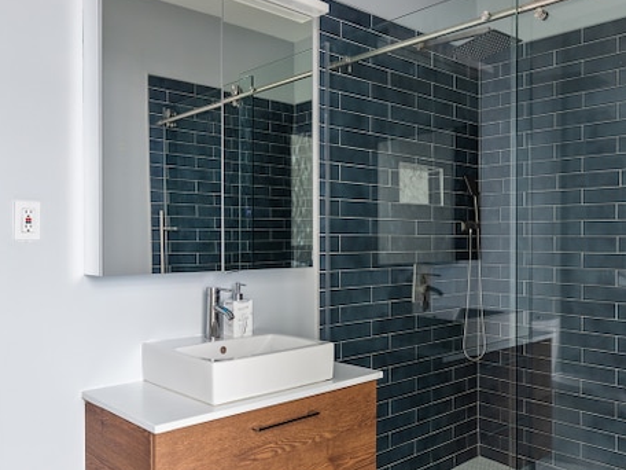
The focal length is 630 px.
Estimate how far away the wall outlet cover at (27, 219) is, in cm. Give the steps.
Opposite edges: (27, 201), (27, 242)
True size ≈ 11.4 cm
Apparent size = 242 − 201 = 41 px
Distance = focal length × true size ÷ apparent size = 630 × 11.4 ÷ 41 = 175.2 cm
